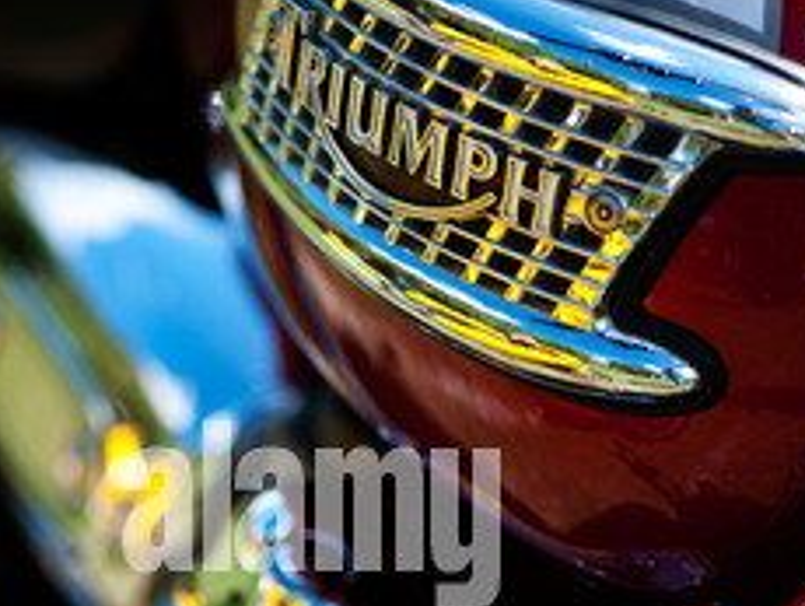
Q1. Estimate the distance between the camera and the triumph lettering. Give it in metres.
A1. 0.810 metres

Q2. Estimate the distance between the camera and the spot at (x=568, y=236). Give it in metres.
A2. 0.779 metres

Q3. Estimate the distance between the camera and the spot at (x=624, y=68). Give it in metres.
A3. 0.760 metres

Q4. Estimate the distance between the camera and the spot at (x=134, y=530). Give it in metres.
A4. 1.162 metres

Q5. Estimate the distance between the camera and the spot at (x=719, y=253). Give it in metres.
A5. 0.763 metres

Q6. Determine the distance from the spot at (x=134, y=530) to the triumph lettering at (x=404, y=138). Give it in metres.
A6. 0.375 metres

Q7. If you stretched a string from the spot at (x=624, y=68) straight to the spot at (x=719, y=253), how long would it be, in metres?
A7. 0.050 metres

